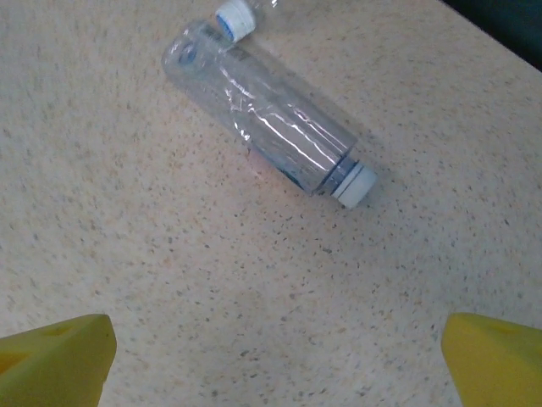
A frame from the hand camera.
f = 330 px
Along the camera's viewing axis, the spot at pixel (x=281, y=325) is 9 inches out.
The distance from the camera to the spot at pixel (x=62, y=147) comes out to 10 inches.
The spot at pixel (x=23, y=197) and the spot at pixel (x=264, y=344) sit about 8 inches from each other.
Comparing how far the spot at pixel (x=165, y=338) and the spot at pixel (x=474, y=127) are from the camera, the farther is the spot at pixel (x=474, y=127).
